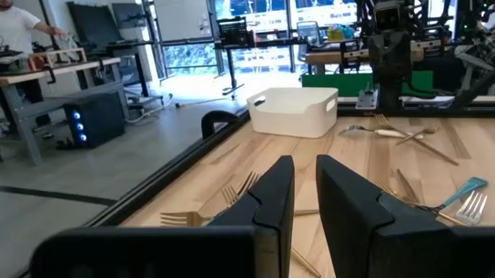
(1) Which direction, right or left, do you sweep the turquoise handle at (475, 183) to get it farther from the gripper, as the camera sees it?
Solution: right
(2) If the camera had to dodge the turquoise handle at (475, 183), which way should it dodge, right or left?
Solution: left
